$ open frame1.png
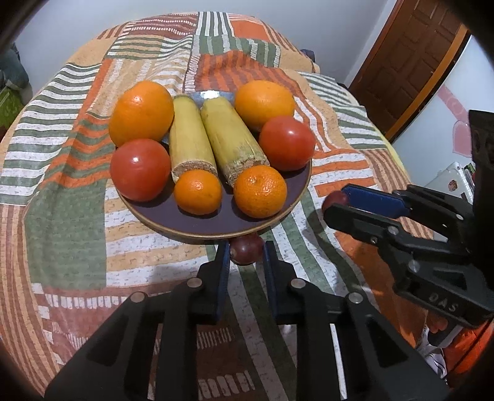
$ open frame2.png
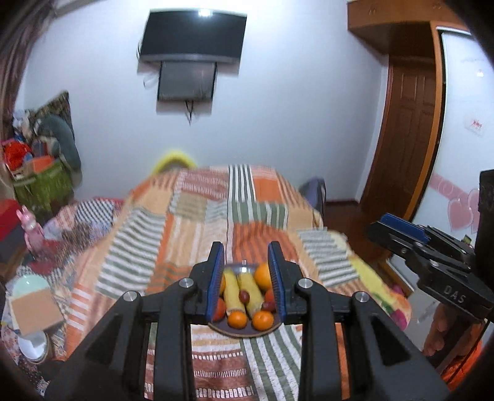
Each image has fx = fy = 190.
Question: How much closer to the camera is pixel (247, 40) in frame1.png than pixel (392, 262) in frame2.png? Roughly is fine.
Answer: 73 cm.

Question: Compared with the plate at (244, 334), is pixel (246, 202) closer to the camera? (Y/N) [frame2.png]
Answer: N.

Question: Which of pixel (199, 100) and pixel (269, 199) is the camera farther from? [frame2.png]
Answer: Pixel (199, 100).

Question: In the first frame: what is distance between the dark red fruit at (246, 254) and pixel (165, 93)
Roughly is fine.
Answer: 14 cm.

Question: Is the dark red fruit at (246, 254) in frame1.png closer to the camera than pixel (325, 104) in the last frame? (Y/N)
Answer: Y.

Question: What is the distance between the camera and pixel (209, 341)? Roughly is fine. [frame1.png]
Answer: 10 cm.

